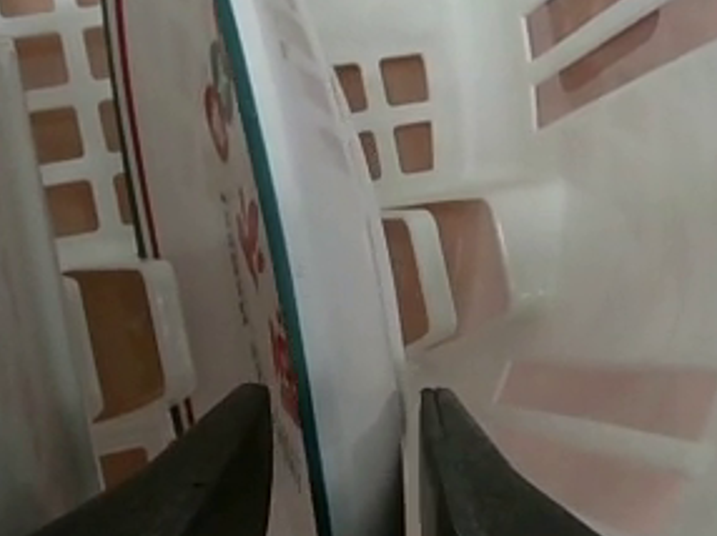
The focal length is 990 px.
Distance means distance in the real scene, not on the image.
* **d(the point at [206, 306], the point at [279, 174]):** 137 mm
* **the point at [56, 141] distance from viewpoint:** 290 mm
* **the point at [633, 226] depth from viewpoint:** 242 mm
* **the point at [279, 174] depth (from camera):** 107 mm
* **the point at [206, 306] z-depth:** 239 mm
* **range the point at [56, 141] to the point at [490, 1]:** 138 mm
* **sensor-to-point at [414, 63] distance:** 314 mm
